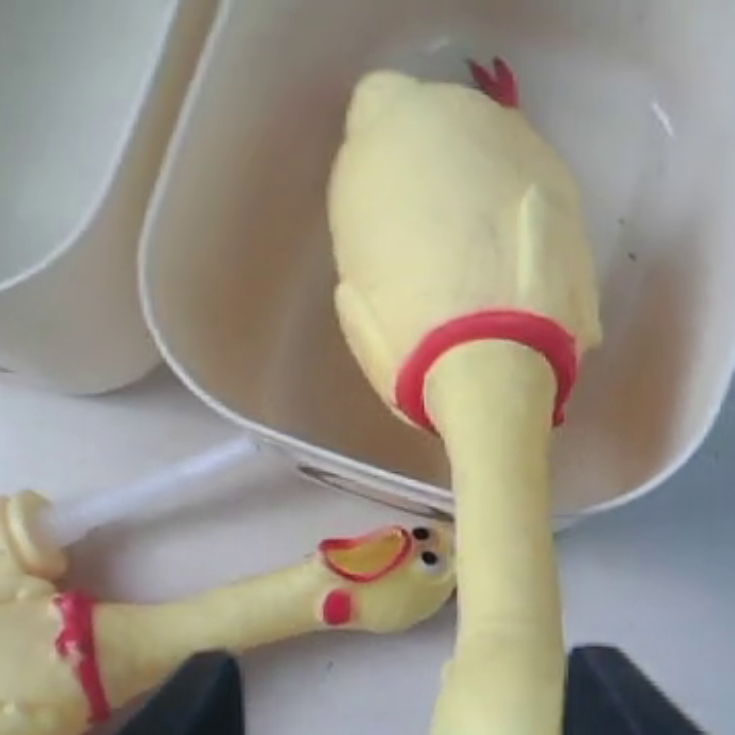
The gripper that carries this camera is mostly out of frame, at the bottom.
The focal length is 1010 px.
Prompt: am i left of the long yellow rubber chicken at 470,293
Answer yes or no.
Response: yes

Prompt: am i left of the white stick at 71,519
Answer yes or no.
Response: no

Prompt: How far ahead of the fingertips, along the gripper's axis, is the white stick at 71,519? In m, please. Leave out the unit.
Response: 0.279

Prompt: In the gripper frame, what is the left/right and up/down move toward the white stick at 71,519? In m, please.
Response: left by 0.133 and down by 0.100

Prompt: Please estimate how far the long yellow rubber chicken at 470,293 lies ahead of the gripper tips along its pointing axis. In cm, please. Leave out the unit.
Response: 18.7

